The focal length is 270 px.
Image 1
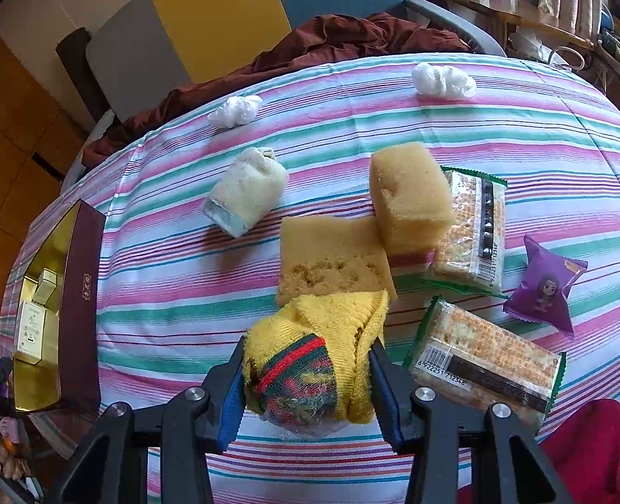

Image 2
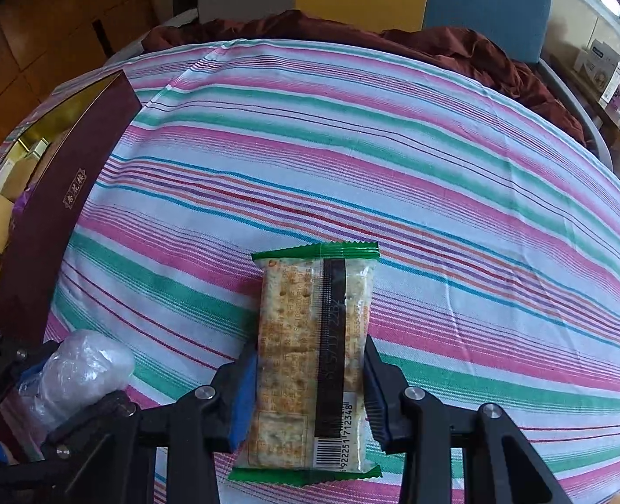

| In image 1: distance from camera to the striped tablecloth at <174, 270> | 230 mm |
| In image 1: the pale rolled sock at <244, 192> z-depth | 197 mm |
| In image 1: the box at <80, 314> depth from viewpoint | 212 mm |
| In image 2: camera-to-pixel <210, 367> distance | 114 mm |
